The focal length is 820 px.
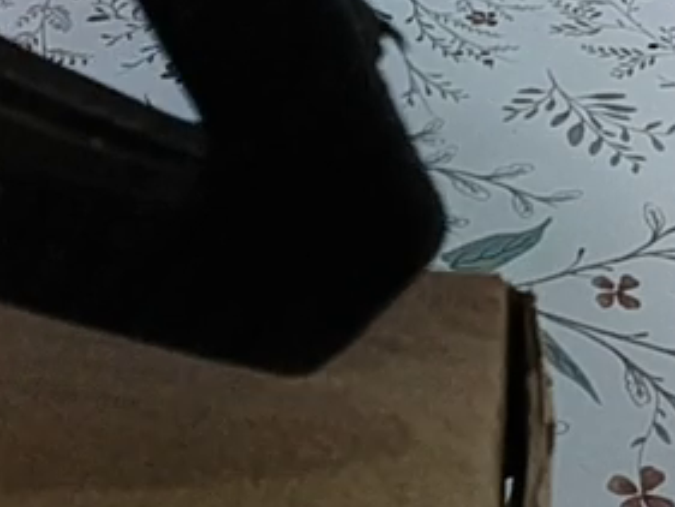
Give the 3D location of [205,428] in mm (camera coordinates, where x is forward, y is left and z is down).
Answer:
(63, 10, 14)

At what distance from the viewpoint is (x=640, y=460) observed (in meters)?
0.168

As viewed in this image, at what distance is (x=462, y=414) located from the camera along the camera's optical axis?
2.51 inches

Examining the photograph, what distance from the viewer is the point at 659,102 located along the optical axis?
0.893 feet

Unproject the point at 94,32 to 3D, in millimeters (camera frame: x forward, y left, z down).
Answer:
(357, 113, -98)

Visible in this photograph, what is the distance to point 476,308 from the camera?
0.074m

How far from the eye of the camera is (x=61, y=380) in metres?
0.068

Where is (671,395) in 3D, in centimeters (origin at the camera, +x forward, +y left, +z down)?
(17.9, -7.7, 3.5)

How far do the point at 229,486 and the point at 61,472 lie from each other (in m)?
0.013

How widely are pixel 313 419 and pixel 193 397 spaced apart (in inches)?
0.40

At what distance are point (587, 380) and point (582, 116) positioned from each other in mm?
117

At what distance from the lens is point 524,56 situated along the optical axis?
30.4 cm

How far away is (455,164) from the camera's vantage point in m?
0.256

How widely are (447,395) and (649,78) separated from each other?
256 millimetres

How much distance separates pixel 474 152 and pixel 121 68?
6.11 inches

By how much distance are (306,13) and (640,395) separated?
0.520 feet

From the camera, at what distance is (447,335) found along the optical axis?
71mm

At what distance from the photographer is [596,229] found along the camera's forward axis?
22.5 cm
